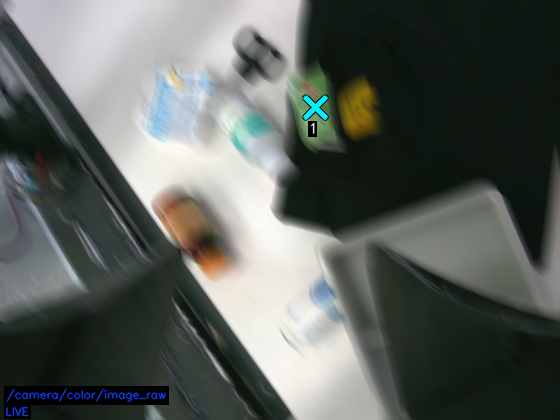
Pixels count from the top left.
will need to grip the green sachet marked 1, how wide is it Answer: About 1.3 inches.
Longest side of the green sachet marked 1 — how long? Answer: About 2.7 inches.
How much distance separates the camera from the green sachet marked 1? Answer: About 12.6 inches.
